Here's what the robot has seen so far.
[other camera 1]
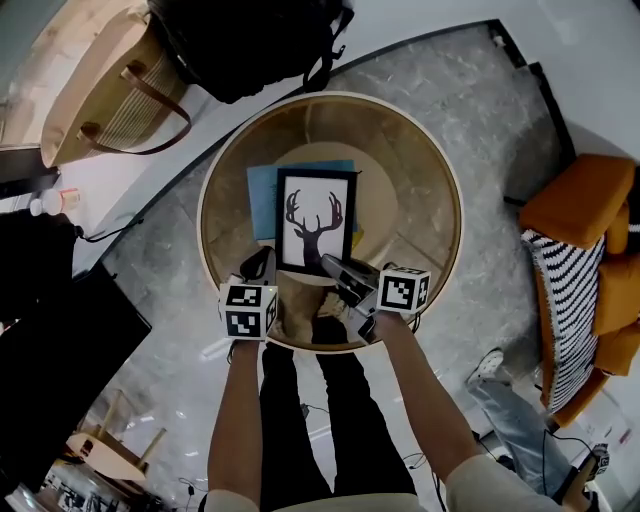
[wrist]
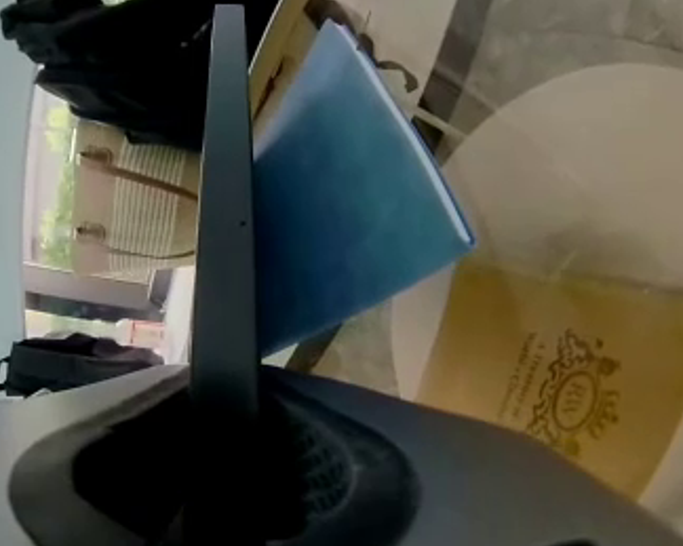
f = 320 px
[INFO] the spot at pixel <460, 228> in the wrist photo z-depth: 115 mm
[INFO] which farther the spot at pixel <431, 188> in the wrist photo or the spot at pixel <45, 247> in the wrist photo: The spot at pixel <45, 247> in the wrist photo
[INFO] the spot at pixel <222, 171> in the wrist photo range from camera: 96 mm
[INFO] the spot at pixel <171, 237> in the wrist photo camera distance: 530 mm
